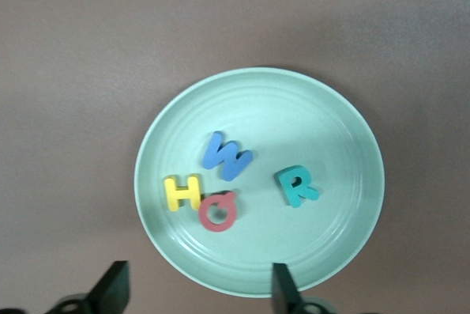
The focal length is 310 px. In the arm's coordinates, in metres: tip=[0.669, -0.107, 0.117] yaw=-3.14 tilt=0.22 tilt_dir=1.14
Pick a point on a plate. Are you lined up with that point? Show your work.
Plate: at (286, 121)
Going straight down, the gripper lands at: (219, 203)
Gap right in the picture ≈ 0.055 m
Gap up in the picture ≈ 0.072 m
Picture right, in the arm's axes = (cos(yaw), sin(yaw)) = (cos(-3.14), sin(-3.14)) = (-1.000, -0.002)
Picture up, in the arm's axes = (-sin(yaw), cos(yaw)) = (0.002, -1.000)
Move = gap right × picture right + gap up × picture up = 0.055 × (-1.000, -0.002) + 0.072 × (0.002, -1.000) = (-0.055, -0.072) m
Goal = tip + move = (0.669, -0.107) + (-0.055, -0.072) = (0.614, -0.179) m
Length of the move = √((-0.055)² + (-0.072)²) = 0.091 m
Lined up (within 0.02 m)? 0.091 ≥ 0.02, so no
